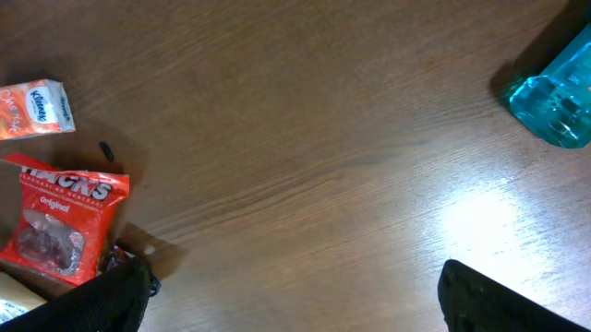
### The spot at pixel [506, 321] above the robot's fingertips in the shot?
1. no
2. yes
1

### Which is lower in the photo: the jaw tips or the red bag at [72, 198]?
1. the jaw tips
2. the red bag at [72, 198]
1

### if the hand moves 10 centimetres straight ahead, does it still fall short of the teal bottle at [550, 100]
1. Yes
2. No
1

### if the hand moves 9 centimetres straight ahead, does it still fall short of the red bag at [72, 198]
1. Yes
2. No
1

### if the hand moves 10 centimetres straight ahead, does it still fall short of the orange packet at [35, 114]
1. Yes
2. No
1

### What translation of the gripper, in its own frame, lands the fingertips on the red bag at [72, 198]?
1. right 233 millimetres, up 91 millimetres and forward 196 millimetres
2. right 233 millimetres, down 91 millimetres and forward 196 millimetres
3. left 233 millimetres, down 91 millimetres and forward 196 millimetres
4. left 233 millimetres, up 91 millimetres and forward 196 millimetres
3

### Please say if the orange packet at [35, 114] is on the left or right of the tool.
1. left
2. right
1

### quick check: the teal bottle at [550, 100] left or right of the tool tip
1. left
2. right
2

